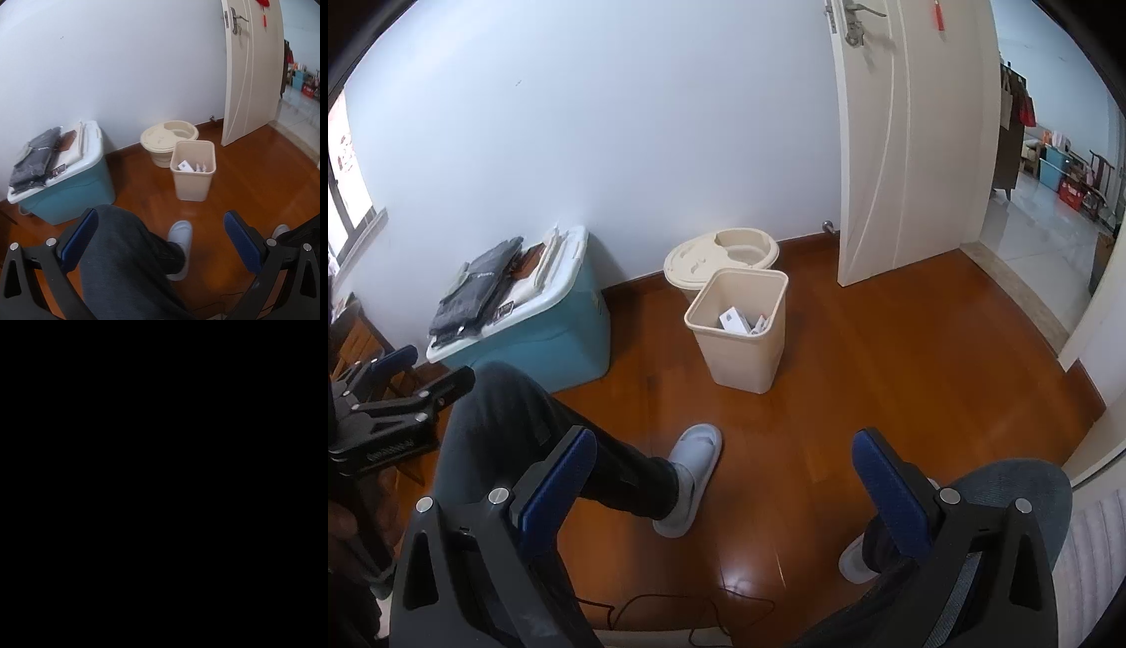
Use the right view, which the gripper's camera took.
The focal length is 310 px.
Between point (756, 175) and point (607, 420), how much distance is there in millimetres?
943

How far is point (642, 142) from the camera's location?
0.800 m

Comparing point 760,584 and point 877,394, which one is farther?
point 877,394

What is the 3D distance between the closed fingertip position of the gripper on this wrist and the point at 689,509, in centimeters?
60.0

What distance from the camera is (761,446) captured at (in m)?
0.741

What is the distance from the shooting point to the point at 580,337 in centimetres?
83.1

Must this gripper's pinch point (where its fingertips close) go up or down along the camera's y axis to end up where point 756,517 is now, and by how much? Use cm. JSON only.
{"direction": "down", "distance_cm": 36.3}

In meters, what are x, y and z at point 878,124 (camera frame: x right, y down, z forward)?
(0.425, -0.596, 0.624)

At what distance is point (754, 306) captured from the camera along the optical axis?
0.889 metres

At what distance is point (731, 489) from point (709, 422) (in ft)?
0.642

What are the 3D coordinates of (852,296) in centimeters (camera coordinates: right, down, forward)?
(45.9, -16.3, 104.8)

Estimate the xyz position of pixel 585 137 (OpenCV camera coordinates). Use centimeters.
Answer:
(-42.4, -62.4, 72.7)

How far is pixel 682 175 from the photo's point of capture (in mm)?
921

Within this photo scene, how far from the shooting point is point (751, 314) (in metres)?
0.919

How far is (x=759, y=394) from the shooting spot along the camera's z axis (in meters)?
0.843

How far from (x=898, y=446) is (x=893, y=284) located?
659 millimetres

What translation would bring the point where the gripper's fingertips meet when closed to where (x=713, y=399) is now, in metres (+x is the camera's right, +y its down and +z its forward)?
(-0.031, 0.125, 0.726)

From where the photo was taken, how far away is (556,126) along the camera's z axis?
666 millimetres

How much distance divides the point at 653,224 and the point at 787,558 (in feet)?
3.557

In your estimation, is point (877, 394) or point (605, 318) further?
point (605, 318)

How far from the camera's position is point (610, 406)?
0.887m

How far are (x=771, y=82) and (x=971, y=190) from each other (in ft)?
3.162

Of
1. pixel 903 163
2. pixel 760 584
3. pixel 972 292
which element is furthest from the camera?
pixel 972 292

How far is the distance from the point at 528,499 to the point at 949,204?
1.436 m

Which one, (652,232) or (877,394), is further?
(652,232)

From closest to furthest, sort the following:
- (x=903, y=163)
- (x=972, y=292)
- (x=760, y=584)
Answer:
(x=760, y=584), (x=903, y=163), (x=972, y=292)

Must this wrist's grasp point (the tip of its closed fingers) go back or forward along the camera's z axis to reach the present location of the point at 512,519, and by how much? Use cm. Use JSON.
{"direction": "back", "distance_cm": 7.2}
